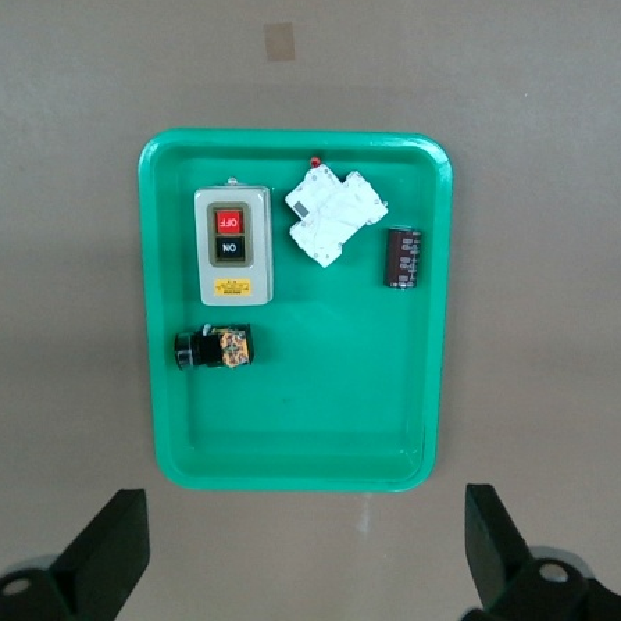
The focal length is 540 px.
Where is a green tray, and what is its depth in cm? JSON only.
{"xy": [310, 411], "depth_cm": 52.7}
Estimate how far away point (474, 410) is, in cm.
52.9
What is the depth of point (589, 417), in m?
0.533
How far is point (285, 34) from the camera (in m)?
0.448
